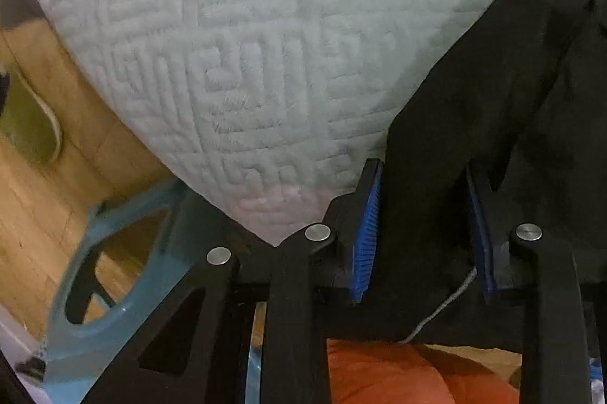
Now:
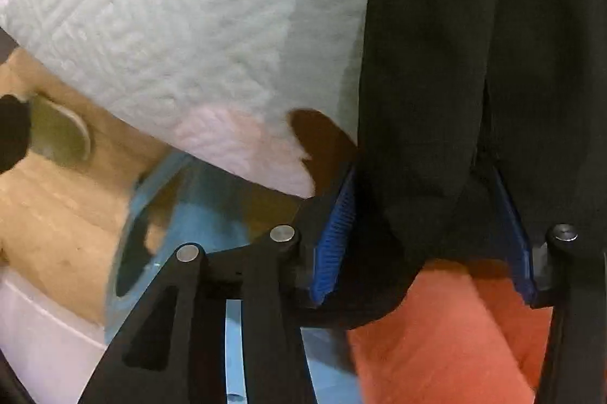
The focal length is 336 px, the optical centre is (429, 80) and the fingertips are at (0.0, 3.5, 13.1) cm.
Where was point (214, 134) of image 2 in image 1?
[287, 214]
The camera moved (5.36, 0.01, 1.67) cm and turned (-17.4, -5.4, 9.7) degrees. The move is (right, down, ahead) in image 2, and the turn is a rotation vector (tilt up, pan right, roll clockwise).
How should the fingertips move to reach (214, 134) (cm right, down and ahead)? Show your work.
Match in image 1: (287, 214)
Lens distortion: too large to triangulate
Depth ≈ 11.4 cm
Right of the camera ≈ -8.6 cm
Down from the camera ≈ 2.2 cm
From the fingertips = (right, down, depth) - fingertips = (-8.6, 2.2, 11.4) - (0.0, 3.5, 13.1) = (-8.6, -1.3, -1.7) cm
Would the fingertips close on that exact spot? no
